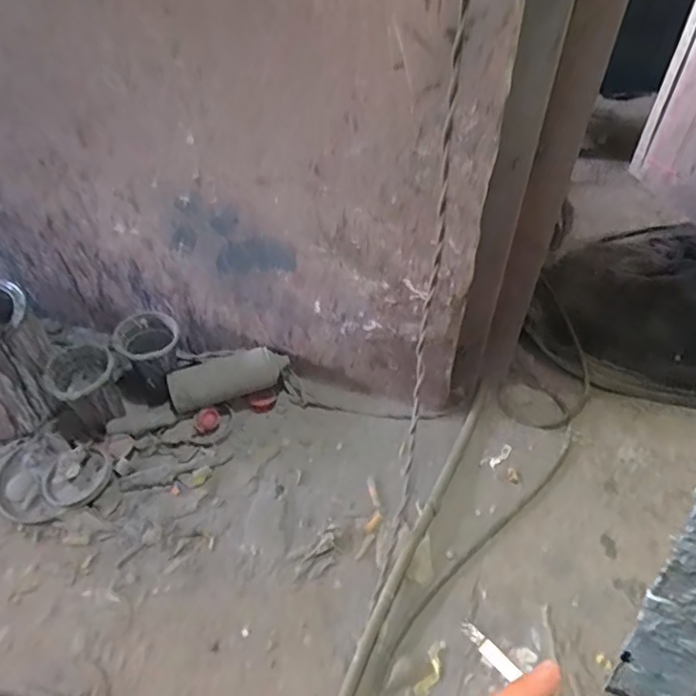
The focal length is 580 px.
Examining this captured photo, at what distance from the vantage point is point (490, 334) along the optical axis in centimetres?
90.1

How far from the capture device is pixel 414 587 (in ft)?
2.570

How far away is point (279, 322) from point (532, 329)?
20.58 inches

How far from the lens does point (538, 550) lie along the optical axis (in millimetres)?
825

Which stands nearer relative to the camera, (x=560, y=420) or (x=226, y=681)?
(x=226, y=681)

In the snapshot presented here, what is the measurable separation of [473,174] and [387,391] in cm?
43.8

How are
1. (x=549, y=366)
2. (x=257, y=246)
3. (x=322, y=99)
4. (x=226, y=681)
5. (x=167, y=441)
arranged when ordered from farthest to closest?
(x=549, y=366)
(x=167, y=441)
(x=257, y=246)
(x=226, y=681)
(x=322, y=99)

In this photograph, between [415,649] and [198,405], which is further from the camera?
[198,405]

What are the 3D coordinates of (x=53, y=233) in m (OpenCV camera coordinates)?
(-0.443, -0.172, 0.878)

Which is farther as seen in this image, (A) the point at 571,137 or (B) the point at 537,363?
(B) the point at 537,363

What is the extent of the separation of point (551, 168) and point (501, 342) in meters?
0.311

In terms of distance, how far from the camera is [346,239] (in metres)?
0.745

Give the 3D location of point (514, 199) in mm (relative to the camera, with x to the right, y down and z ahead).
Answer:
(203, -181, 712)

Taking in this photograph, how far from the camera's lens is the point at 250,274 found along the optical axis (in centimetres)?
85.1

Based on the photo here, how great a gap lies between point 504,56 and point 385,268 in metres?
0.300

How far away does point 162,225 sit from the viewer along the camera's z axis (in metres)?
0.819

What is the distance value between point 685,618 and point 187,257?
2.629 ft

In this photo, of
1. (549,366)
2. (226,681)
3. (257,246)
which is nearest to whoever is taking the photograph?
(226,681)

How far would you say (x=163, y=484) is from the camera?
87.3cm

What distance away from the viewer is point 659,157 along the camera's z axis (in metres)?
1.250

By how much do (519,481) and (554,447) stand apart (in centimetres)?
9.7

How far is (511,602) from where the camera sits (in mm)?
775

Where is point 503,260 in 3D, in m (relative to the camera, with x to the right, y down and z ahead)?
(0.210, -0.118, 0.788)
